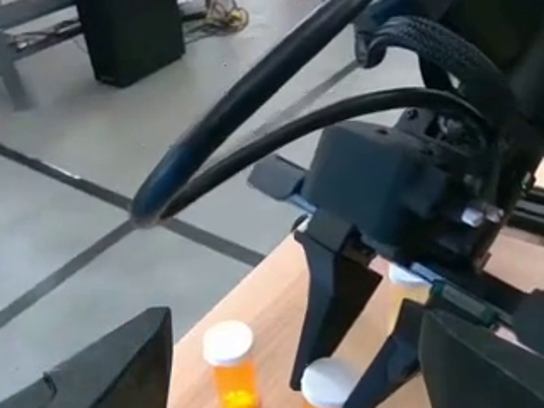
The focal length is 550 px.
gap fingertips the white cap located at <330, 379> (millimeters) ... 167
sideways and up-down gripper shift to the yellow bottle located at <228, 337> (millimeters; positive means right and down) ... -26, 92
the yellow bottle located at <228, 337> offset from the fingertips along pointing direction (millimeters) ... 161
